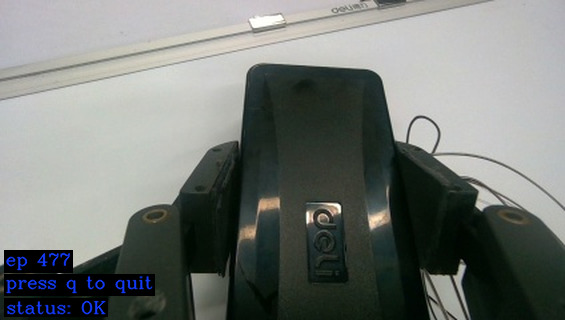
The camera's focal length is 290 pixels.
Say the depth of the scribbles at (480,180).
12 cm
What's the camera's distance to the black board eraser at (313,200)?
8 cm
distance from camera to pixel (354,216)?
8 cm
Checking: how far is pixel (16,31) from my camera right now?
16 cm
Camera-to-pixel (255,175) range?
8 cm
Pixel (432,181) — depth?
7 cm
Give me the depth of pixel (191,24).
17 cm
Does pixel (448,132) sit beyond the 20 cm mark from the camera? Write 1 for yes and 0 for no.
0
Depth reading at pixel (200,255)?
7 cm
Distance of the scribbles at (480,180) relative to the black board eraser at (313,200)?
9 cm
